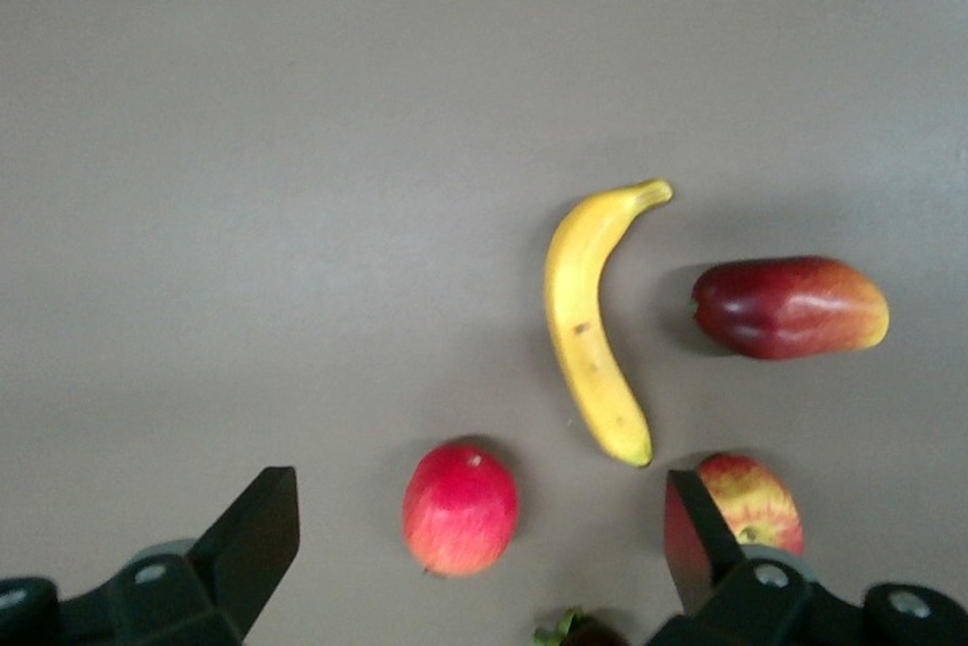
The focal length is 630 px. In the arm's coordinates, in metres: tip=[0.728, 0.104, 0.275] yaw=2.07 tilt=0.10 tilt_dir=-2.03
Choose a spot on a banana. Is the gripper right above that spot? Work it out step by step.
Banana: pixel (587, 326)
Where the gripper would land: (530, 352)
Error right in the image: about 0.038 m
Error up in the image: about 0.022 m
Image right, in the arm's axes = (cos(yaw), sin(yaw)) = (cos(2.07), sin(2.07)) = (-0.479, 0.878)
Image up, in the arm's axes = (-sin(yaw), cos(yaw)) = (-0.878, -0.479)
Move = error right * image right + error up * image up = 0.038 * (-0.479, 0.878) + 0.022 * (-0.878, -0.479) = (-0.038, 0.023) m
Target = tip + move = (0.728, 0.104) + (-0.038, 0.023) = (0.690, 0.127) m
Length of the move = sqrt((-0.038)^2 + 0.023^2) = 0.044 m
Lined up (within 0.02 m)? 0.044 >= 0.02, so no
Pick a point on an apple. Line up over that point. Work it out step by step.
Apple: pixel (756, 500)
Where the gripper would land: (530, 352)
Error right in the image: about 0.138 m
Error up in the image: about -0.082 m
Image right, in the arm's axes = (cos(yaw), sin(yaw)) = (cos(2.07), sin(2.07)) = (-0.479, 0.878)
Image up, in the arm's axes = (-sin(yaw), cos(yaw)) = (-0.878, -0.479)
Move = error right * image right + error up * image up = 0.138 * (-0.479, 0.878) + (-0.082) * (-0.878, -0.479) = (0.006, 0.160) m
Target = tip + move = (0.728, 0.104) + (0.006, 0.160) = (0.734, 0.264) m
Length of the move = sqrt(0.006^2 + 0.160^2) = 0.160 m
Lined up already (within 0.02 m)? 0.160 >= 0.02, so no
